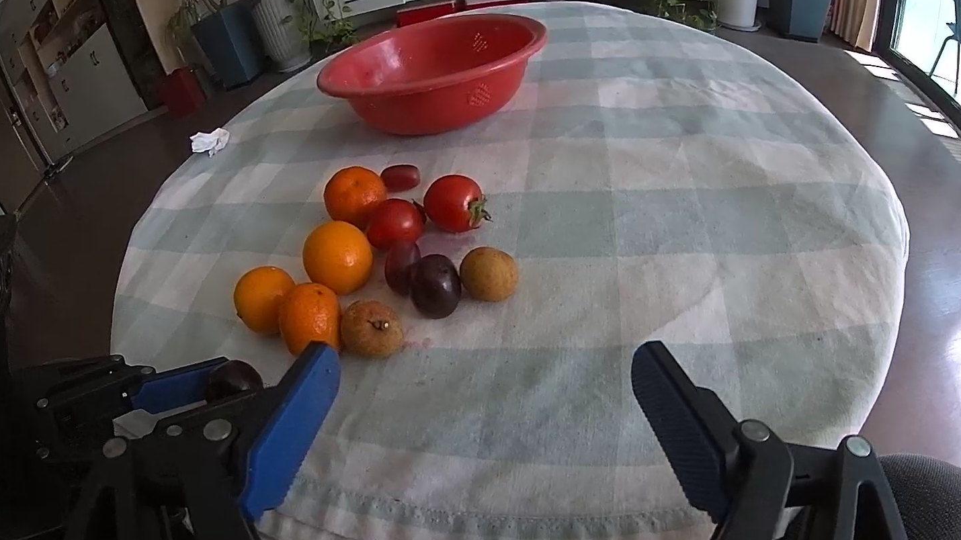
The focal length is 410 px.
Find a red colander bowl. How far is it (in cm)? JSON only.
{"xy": [416, 96], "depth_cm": 26.2}
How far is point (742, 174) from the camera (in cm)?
23.0
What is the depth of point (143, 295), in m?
0.245
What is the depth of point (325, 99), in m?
0.425
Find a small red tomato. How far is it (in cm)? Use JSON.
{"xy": [453, 202], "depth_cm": 22.3}
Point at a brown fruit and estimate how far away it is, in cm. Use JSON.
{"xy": [487, 272], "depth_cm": 18.7}
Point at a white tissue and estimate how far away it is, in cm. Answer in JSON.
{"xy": [207, 142], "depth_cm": 38.1}
